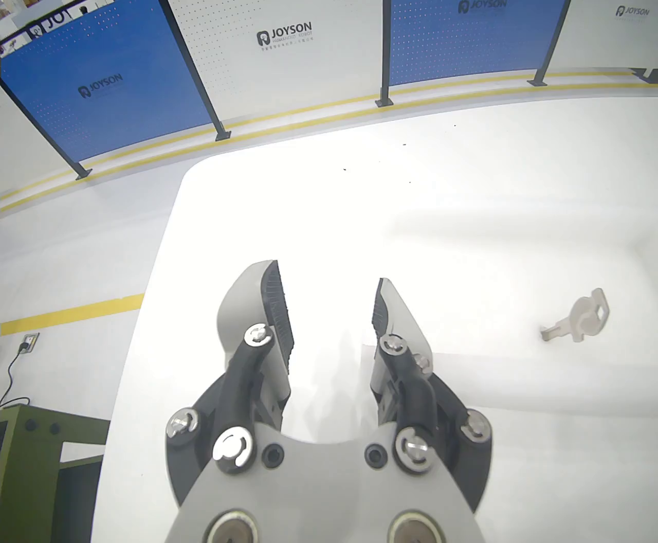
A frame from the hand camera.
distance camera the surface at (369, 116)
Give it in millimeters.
about 1606 millimeters
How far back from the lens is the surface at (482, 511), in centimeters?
about 12.4 centimeters
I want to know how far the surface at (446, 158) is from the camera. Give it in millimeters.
about 298 millimeters
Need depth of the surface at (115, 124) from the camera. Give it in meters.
about 1.541 meters
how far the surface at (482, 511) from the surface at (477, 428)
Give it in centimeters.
about 11.5 centimeters
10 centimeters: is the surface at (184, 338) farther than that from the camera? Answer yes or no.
yes
